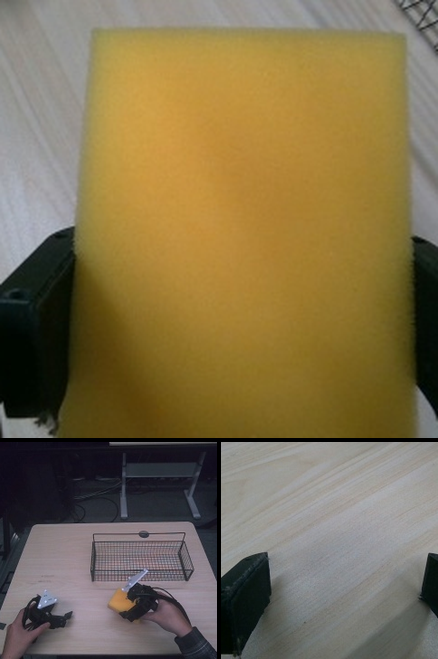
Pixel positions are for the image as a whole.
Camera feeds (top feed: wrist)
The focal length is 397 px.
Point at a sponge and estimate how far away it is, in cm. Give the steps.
Position in the image: (245, 238)
Edges: (75, 233), (409, 233)
Apparent span = 409 − 75 = 334 px
True span ≈ 6.7 cm
Depth = focal length × true span / apparent span = 397 × 6.7 / 334 = 8.0 cm
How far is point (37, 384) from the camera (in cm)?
6.8
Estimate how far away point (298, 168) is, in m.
0.08
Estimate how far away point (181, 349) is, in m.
0.08
